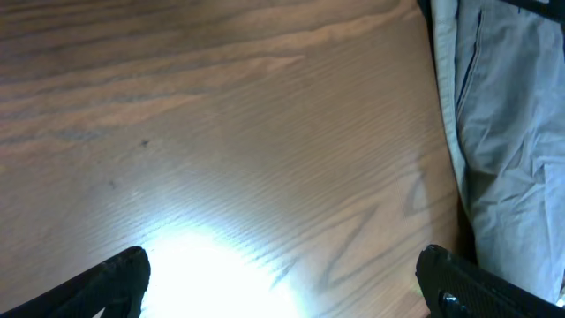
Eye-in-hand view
Please report the distance between the fingertips and the grey fabric at (x=508, y=49). The gap is 410 millimeters.
